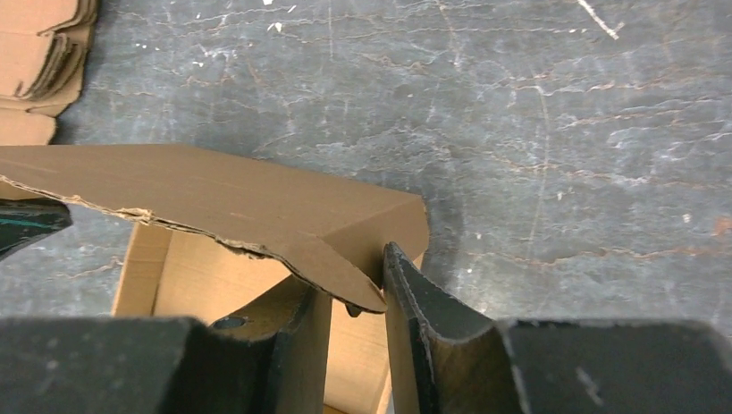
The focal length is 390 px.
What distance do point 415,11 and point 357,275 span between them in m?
0.232

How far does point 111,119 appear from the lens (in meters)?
0.328

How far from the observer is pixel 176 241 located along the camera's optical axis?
0.975ft

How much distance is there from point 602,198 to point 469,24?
0.149 meters

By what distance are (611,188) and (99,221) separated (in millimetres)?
388

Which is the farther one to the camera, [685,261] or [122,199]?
[685,261]

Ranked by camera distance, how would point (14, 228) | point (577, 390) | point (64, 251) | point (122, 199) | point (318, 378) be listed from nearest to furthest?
point (577, 390)
point (318, 378)
point (122, 199)
point (14, 228)
point (64, 251)

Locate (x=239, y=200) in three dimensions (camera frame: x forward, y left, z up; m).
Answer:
(0.152, 0.050, 0.002)

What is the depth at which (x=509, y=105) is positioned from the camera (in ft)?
0.862

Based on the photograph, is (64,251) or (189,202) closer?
(189,202)

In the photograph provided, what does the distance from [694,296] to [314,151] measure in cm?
25.9

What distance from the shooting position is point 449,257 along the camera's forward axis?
0.858ft

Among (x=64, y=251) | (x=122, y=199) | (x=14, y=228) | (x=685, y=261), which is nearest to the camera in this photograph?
(x=122, y=199)

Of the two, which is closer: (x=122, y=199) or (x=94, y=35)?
(x=122, y=199)

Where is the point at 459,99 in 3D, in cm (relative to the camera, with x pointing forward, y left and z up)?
(27.0, -6.5, 7.5)

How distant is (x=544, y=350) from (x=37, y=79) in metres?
0.415

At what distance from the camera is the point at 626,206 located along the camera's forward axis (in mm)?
243

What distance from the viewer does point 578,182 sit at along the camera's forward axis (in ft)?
0.818

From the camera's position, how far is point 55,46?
30.6cm

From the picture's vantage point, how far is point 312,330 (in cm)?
8.9

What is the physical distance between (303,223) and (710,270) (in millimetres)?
249

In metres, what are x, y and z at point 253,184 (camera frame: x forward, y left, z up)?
(0.188, 0.055, 0.011)

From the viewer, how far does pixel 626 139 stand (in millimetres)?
246
